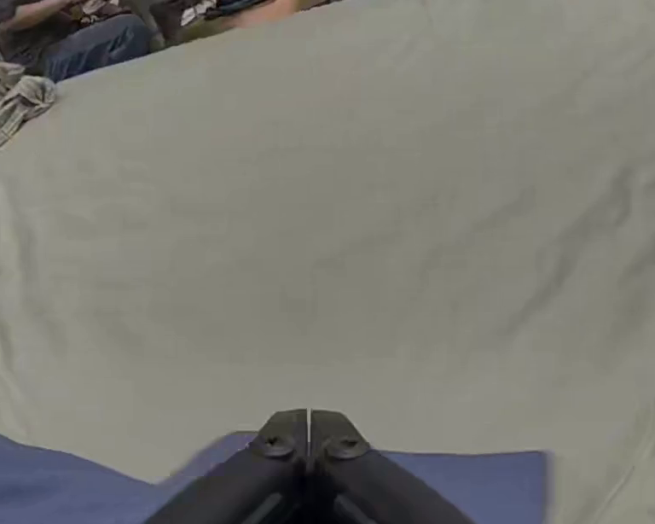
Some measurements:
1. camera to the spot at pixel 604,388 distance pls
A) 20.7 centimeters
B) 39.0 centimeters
A)
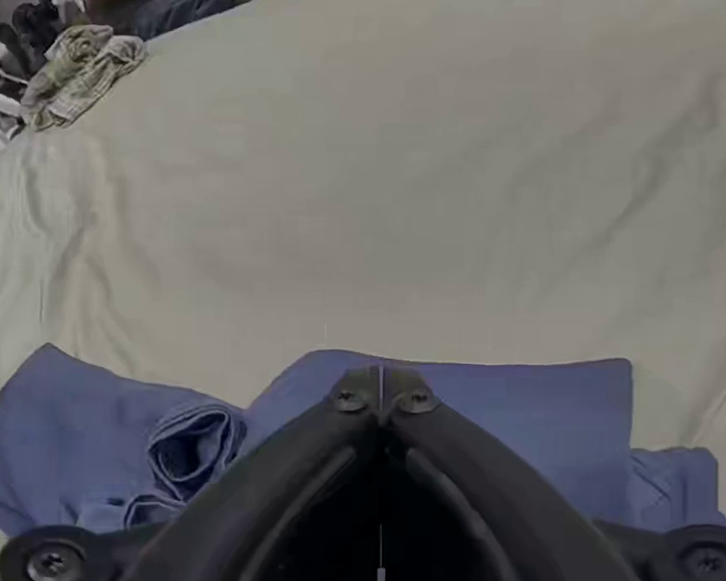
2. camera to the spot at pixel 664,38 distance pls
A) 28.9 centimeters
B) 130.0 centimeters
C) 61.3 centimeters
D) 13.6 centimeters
A)
